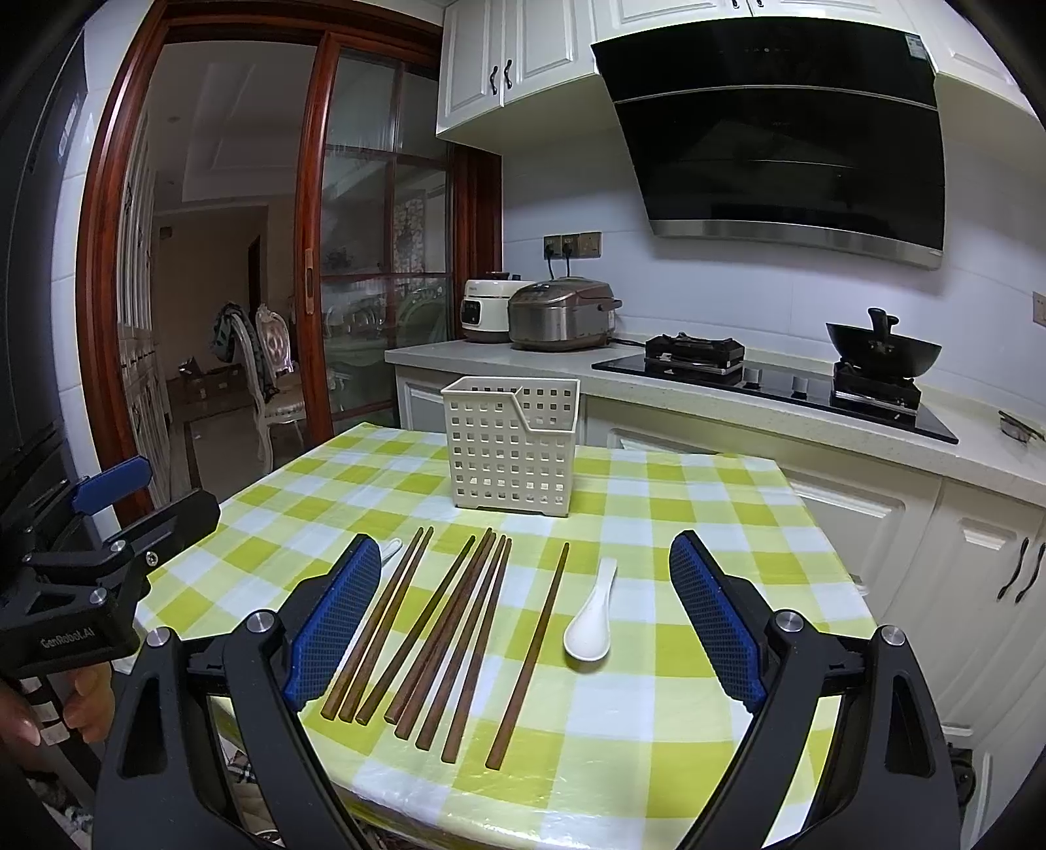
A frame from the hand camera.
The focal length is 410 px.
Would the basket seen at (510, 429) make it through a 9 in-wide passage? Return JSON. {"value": true}
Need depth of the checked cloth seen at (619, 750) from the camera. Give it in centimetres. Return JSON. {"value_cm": 19.0}
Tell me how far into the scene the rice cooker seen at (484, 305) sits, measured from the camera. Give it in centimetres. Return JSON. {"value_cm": 132.2}
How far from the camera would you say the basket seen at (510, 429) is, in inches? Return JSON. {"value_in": 17.5}
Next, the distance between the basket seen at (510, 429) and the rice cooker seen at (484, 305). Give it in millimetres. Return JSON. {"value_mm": 985}
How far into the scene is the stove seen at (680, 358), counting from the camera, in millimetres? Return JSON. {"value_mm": 905}
